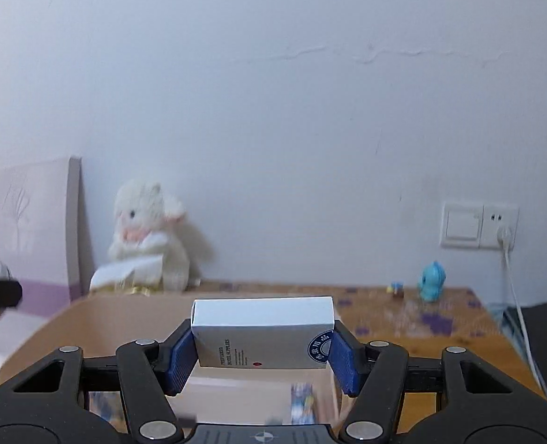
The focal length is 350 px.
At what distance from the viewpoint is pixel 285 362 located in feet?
0.414

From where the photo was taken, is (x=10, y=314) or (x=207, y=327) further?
(x=10, y=314)

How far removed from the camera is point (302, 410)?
1.026ft

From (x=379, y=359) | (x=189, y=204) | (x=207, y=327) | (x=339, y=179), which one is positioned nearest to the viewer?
(x=379, y=359)

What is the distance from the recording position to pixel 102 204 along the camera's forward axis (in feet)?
2.420

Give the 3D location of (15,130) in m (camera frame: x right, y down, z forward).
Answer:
(-0.702, -0.266, 0.743)

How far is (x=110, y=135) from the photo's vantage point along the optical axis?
2.299ft

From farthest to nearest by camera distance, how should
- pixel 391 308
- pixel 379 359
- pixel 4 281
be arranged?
pixel 391 308 → pixel 4 281 → pixel 379 359

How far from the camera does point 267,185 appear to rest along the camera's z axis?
0.669m

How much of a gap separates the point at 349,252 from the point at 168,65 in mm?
531

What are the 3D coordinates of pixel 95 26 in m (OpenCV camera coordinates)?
(-0.412, -0.471, 0.654)

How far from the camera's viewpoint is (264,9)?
0.597 metres

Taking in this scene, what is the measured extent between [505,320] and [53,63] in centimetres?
119.5

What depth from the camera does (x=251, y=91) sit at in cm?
63.7

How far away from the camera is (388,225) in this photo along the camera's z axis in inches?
25.46

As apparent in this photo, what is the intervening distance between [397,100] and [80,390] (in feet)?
2.150

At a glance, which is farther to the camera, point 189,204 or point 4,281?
point 189,204

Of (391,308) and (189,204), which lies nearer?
(391,308)

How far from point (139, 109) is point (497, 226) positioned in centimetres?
77.6

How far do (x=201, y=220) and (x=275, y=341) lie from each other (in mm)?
605

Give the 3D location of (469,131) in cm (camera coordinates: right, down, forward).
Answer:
(37.7, -18.0, 58.2)

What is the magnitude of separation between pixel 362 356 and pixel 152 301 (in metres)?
0.324

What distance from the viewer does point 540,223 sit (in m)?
0.586
